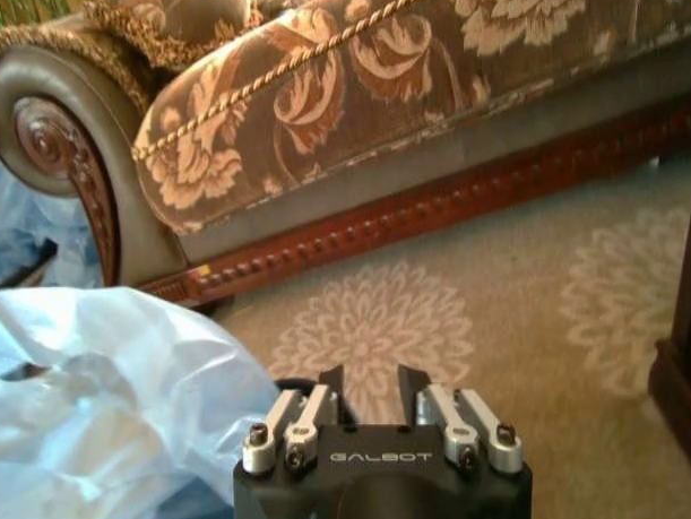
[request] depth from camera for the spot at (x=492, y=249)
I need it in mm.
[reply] 823 millimeters
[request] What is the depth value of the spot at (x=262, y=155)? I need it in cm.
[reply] 68.6 centimeters
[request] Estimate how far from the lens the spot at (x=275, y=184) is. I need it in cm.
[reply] 70.9 centimeters
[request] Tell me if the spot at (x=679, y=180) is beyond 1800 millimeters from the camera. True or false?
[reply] false
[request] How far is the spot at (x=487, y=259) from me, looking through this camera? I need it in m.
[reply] 0.809 meters
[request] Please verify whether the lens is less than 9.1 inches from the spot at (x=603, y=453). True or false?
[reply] false
